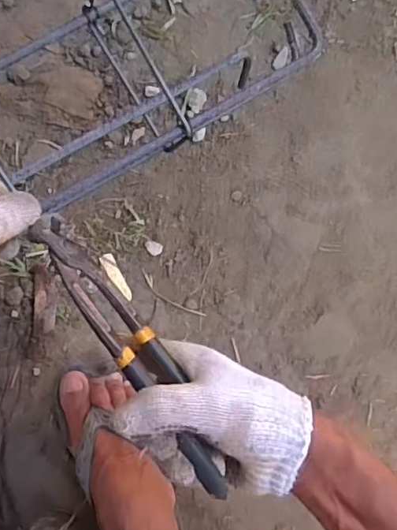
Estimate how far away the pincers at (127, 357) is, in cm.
37.1
